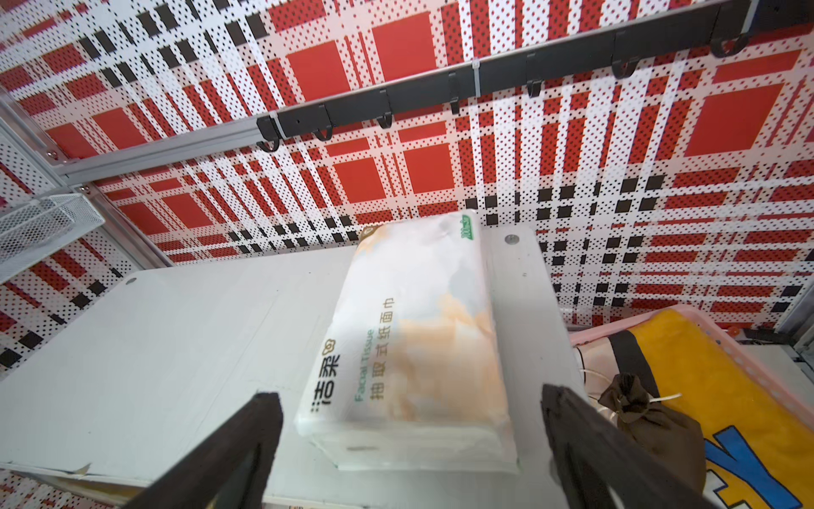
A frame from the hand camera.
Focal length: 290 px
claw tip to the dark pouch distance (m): 0.381
